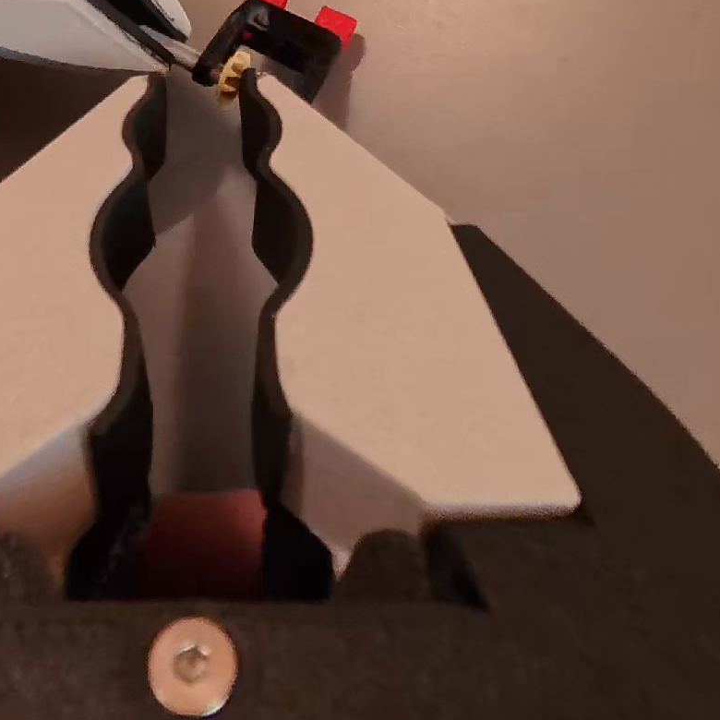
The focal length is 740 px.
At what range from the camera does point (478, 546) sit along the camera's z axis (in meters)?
0.07

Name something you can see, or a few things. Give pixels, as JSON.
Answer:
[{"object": "tan gear", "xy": [234, 70]}]

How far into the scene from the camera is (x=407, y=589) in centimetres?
6.6

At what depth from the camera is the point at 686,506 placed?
0.252 feet

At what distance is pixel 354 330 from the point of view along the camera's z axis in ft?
0.27
